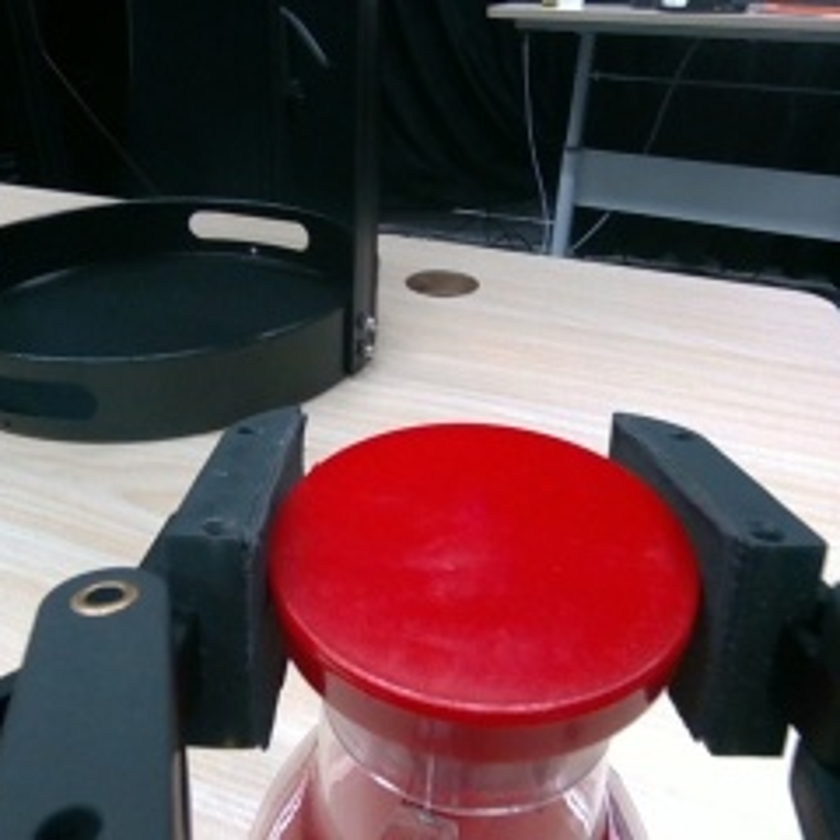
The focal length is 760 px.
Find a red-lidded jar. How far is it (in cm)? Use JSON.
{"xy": [484, 568], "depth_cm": 7.5}
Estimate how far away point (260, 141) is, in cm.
173.0
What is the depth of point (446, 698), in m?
0.06
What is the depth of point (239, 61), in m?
1.65
